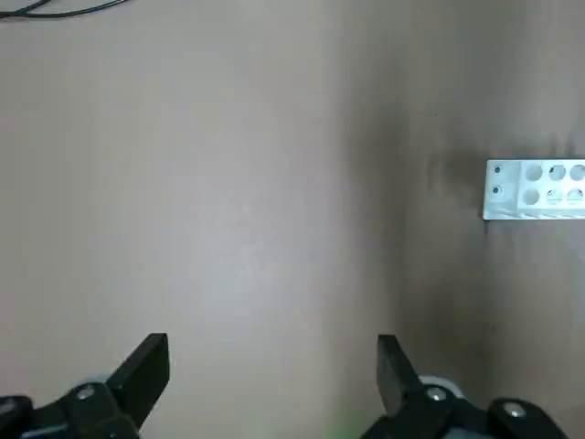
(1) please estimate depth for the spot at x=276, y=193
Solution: 60.3 cm
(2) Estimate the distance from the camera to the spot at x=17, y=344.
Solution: 66.8 cm
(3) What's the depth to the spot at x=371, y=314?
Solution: 64.1 cm
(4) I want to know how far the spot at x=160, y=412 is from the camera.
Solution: 69.2 cm
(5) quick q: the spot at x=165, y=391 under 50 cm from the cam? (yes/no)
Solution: No
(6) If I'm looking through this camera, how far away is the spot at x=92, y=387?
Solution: 9.8 cm
